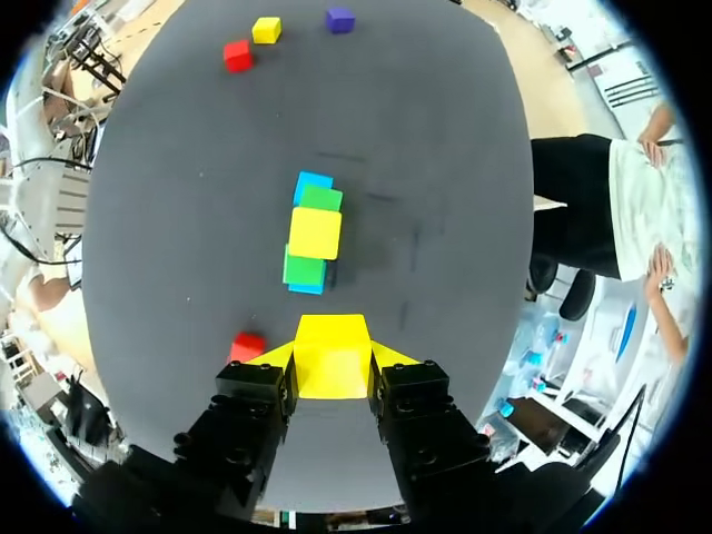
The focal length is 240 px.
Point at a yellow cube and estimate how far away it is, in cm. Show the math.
Pixel: (315, 230)
Edges: (312, 258), (317, 209)
Size in pixels = sqrt((317 - 312)**2 + (258 - 209)**2) = 49 px
Physical size ~ 3.0 cm
Distance from the camera = focal length * physical size / size in pixels = 240 * 3.0 / 49 = 14.7 cm
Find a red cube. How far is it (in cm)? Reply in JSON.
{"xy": [248, 345], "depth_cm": 20.8}
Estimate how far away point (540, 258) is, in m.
0.756
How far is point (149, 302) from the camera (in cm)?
21.2
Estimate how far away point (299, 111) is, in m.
0.218
